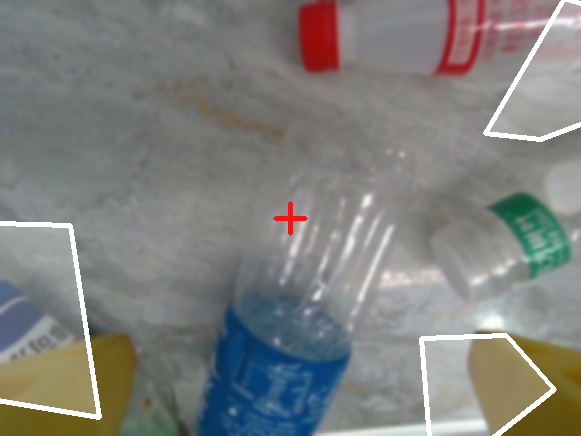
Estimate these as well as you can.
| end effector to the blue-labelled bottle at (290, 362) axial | 4.1 cm |
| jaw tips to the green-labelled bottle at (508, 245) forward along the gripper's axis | 7.0 cm |
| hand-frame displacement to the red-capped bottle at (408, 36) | 4.5 cm to the right, then 7.7 cm up, then 9.9 cm forward |
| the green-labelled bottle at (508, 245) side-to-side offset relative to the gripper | 9.4 cm to the right |
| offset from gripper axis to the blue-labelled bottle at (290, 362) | 0.4 cm to the left, then 4.9 cm down |
